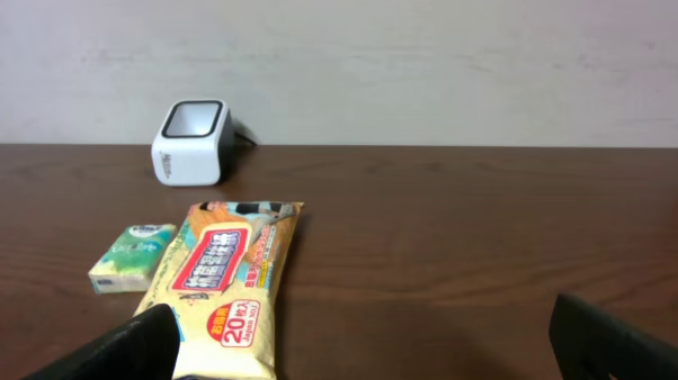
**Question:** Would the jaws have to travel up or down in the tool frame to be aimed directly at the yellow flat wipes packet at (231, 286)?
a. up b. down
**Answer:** b

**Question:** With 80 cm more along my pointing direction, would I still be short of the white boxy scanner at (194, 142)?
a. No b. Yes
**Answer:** a

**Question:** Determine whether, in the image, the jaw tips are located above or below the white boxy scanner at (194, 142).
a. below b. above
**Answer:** a

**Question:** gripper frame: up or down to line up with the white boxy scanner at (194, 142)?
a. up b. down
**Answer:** b

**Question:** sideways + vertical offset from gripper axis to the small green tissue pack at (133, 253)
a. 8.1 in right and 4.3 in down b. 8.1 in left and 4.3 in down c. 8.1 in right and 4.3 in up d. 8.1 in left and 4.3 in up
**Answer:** b

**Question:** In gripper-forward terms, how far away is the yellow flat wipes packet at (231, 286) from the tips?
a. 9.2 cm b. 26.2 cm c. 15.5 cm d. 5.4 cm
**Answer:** c

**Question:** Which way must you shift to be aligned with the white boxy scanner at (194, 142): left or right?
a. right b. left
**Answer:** b

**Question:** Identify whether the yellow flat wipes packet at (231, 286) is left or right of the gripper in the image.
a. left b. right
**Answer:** a

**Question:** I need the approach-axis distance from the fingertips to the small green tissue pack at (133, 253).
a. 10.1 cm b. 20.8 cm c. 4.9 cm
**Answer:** b

